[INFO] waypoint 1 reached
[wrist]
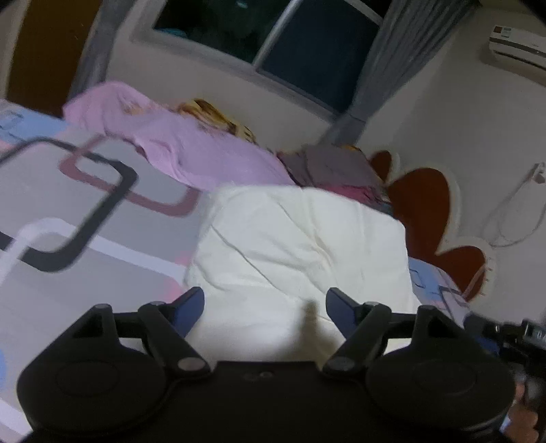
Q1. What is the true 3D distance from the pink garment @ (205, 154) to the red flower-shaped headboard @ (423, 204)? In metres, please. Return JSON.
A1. {"estimate_m": 1.30}

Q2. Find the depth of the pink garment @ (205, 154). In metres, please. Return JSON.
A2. {"estimate_m": 0.62}

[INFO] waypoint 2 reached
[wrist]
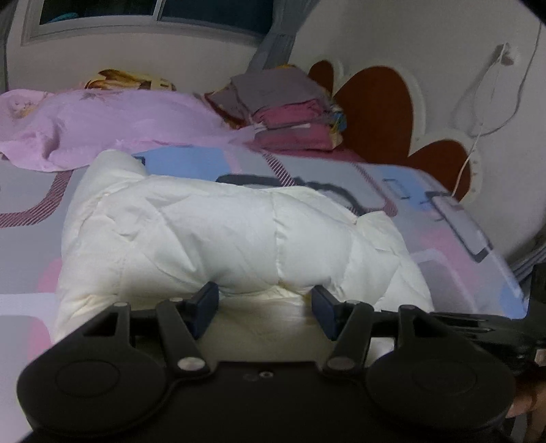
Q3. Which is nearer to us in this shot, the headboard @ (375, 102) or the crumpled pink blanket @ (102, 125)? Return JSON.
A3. {"estimate": "crumpled pink blanket"}

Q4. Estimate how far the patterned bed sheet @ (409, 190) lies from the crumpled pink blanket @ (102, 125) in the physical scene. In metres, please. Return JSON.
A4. {"estimate_m": 0.71}

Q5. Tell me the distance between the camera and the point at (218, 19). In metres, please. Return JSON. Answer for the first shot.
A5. {"estimate_m": 1.23}

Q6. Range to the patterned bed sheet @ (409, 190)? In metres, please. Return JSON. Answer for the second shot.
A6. {"estimate_m": 0.55}

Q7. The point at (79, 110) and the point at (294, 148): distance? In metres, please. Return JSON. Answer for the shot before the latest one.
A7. {"estimate_m": 1.48}

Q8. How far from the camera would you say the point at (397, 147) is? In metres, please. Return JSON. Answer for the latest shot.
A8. {"estimate_m": 1.09}

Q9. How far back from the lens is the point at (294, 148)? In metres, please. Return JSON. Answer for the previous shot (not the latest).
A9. {"estimate_m": 1.83}

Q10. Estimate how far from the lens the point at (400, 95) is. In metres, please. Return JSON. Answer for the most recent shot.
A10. {"estimate_m": 1.02}

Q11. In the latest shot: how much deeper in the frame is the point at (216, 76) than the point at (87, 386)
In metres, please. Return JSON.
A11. {"estimate_m": 1.39}

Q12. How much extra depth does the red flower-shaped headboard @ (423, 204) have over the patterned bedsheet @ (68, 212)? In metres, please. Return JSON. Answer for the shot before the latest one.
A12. {"estimate_m": 1.05}

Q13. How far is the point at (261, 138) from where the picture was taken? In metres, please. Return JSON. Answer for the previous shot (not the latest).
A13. {"estimate_m": 1.75}

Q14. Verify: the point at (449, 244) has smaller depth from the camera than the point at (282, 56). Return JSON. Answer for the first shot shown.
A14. {"estimate": true}

